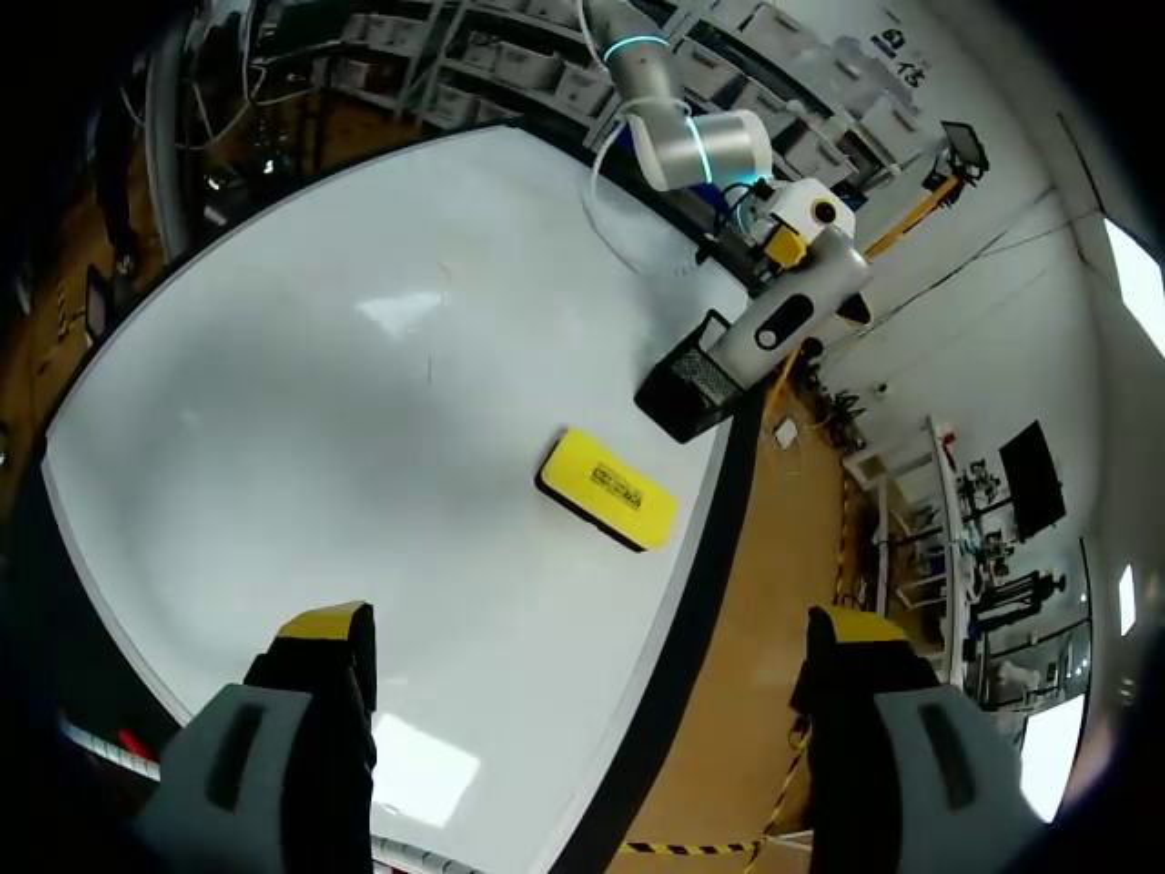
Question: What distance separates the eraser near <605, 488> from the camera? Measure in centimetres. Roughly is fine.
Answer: 29

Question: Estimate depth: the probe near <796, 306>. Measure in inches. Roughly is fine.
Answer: 9

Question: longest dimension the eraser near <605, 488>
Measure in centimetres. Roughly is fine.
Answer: 11

